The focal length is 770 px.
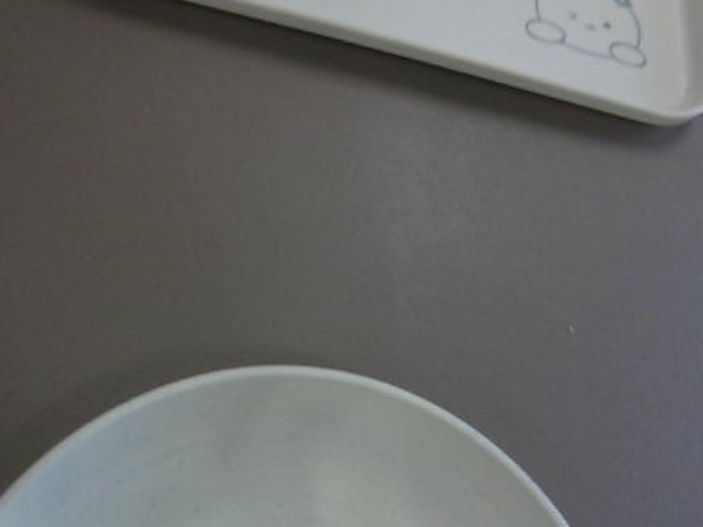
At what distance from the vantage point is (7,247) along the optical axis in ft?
0.828

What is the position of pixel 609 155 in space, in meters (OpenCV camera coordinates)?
(0.112, -0.047, 0.338)

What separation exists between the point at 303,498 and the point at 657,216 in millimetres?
195

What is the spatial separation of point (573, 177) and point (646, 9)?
114 mm

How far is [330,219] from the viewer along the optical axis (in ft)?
0.948

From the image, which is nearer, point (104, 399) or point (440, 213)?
point (104, 399)

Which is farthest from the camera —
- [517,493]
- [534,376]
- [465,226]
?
[465,226]

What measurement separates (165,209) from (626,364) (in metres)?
0.182

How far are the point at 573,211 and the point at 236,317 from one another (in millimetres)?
148

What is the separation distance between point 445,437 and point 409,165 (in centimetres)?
11.8

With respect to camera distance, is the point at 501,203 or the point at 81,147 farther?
the point at 501,203

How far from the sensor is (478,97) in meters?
0.333

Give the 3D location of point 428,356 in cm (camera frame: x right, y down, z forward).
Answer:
(2.8, 3.3, 27.5)

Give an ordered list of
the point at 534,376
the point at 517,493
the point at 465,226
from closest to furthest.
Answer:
the point at 517,493, the point at 534,376, the point at 465,226

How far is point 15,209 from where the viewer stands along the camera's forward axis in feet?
0.848

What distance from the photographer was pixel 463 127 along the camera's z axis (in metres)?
0.324

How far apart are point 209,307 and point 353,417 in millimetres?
64

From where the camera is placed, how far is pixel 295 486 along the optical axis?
236mm

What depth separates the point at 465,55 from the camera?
32.5 centimetres

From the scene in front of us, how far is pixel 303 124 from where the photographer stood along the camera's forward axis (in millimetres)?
304

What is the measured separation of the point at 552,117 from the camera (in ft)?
1.111

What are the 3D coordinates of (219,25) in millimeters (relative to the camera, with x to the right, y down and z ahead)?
(-54, -97, 314)
